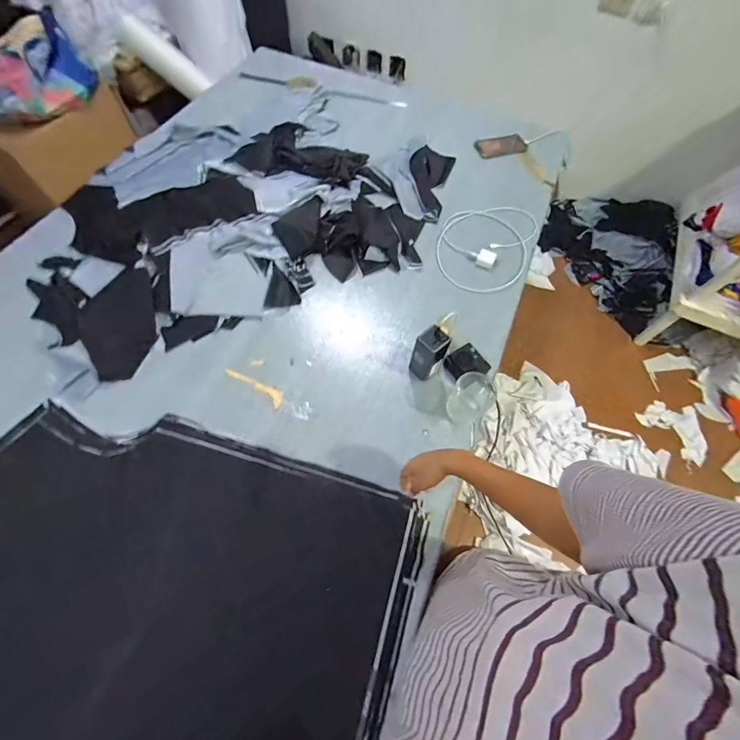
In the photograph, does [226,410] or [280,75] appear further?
[280,75]

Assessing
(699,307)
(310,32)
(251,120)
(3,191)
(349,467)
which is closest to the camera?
(349,467)

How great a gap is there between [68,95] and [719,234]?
2670mm

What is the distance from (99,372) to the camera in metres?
0.769

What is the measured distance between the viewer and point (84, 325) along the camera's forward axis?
0.800 meters

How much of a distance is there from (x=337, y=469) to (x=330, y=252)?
0.553m

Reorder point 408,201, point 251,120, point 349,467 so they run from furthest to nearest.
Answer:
1. point 251,120
2. point 408,201
3. point 349,467

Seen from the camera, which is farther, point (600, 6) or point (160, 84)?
point (160, 84)

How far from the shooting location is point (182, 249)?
868mm

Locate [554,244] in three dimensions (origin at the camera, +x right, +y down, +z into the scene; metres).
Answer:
(0.994, -0.675, 1.940)

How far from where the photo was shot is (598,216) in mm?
2013

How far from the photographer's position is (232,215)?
3.073ft

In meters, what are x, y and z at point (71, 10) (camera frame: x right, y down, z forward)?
(-1.238, -1.488, 1.500)

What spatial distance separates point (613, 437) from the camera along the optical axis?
59.29 inches

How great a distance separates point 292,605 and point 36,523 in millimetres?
490

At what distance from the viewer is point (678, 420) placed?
1.499 metres

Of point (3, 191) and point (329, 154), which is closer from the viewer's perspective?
point (329, 154)

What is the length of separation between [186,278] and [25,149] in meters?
1.377

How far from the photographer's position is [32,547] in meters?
0.638

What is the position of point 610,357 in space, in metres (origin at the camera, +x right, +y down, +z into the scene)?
(1.059, -0.053, 1.584)

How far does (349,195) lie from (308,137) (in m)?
0.279

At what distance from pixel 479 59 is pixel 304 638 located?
234.6cm

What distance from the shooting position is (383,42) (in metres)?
1.889
